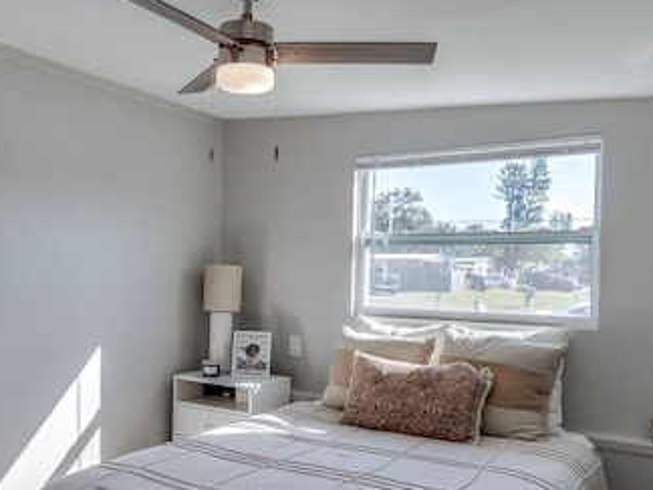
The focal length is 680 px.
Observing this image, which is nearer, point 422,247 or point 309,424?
point 309,424

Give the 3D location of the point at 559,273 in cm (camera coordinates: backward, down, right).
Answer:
(-358, 15, 119)

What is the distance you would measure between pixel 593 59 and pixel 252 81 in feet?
5.07

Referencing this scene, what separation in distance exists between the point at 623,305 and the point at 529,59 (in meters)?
1.32

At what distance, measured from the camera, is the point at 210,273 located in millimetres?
4068

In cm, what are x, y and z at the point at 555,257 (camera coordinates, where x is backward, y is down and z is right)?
(-359, 6, 117)

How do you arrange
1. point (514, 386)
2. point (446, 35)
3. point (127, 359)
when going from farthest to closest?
point (127, 359) > point (514, 386) > point (446, 35)

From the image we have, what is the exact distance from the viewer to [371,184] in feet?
13.3

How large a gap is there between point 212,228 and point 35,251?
1.42 meters

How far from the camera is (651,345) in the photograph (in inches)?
131

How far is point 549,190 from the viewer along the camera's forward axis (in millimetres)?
3624

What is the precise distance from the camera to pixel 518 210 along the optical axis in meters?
3.68

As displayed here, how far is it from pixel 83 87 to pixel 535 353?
256cm

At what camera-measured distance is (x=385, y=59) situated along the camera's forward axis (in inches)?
84.4

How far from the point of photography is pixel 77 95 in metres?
3.34

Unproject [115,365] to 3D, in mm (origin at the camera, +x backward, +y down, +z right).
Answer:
(-3628, 663, -1158)

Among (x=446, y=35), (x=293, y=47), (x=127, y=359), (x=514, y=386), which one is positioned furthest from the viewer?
(x=127, y=359)

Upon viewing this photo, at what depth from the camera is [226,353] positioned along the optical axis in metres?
4.14

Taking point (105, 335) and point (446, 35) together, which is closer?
point (446, 35)

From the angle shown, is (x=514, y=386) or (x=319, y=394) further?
(x=319, y=394)

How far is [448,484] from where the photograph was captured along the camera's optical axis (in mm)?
2311

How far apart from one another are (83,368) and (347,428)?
140 cm

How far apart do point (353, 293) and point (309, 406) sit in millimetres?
783
